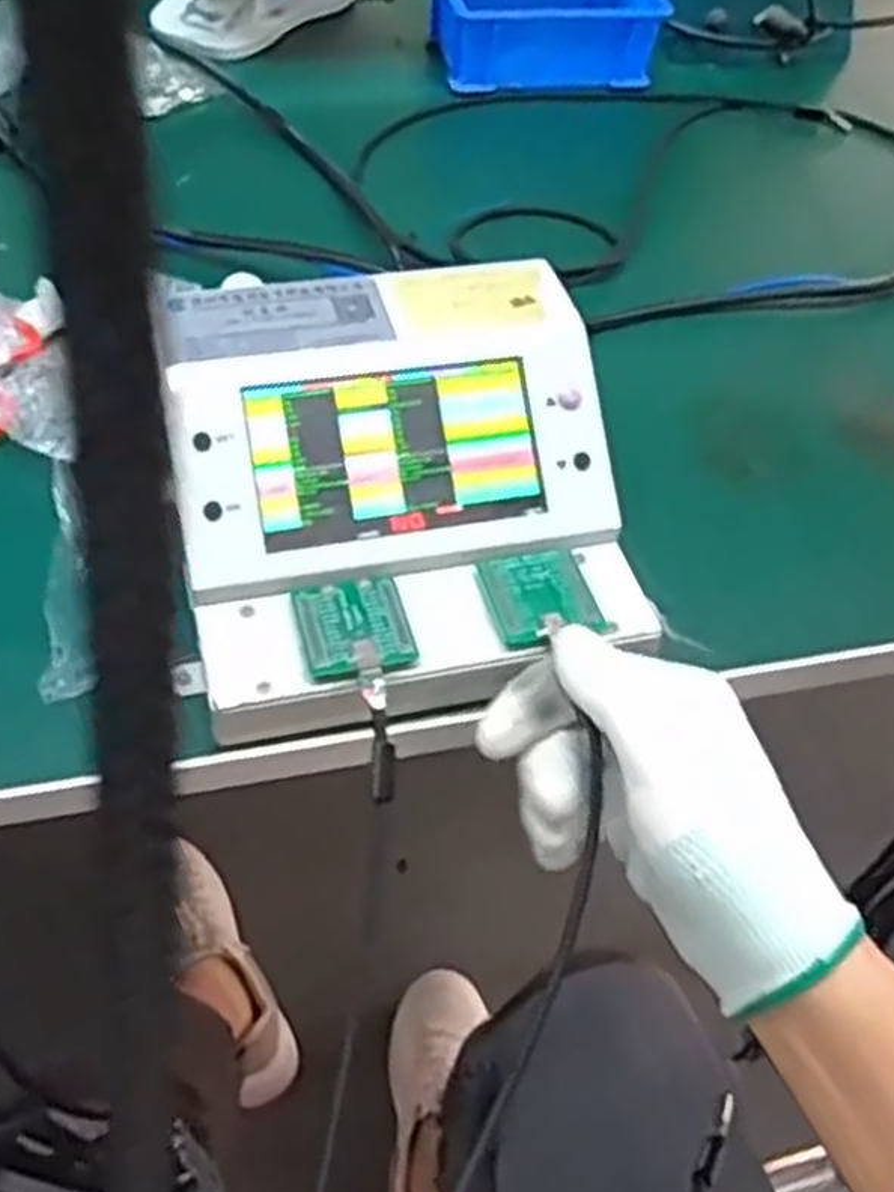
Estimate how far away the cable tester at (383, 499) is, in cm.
42.5
